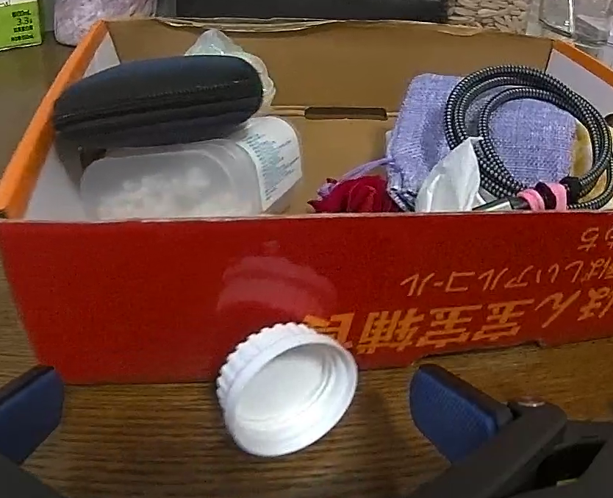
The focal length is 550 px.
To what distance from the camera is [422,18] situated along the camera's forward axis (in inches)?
19.26

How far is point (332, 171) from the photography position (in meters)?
0.31

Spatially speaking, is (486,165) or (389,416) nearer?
(389,416)

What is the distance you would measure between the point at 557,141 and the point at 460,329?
12.0cm

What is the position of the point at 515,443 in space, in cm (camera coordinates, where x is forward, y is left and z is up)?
(8.5, -3.6, -3.3)

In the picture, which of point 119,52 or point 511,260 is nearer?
point 511,260

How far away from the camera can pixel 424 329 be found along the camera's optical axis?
0.590 feet

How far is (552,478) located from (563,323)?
0.12m

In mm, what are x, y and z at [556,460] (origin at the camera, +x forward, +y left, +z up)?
(87, -46, -38)

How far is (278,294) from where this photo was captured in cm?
15.7

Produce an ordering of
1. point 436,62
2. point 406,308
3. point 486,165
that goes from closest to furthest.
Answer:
point 406,308, point 486,165, point 436,62

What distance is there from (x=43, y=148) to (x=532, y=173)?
0.689ft

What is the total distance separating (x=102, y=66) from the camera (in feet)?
0.89

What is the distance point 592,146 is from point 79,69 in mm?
253

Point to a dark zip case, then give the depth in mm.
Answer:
[162, 99], 166 mm

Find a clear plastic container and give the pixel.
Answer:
(170, 184)

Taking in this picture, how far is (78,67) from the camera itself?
0.23 m

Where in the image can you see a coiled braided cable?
(522,103)

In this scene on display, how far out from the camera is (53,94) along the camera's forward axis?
7.68 inches

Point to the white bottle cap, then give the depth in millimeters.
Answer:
[289,390], 160 millimeters

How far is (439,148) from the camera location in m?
0.28
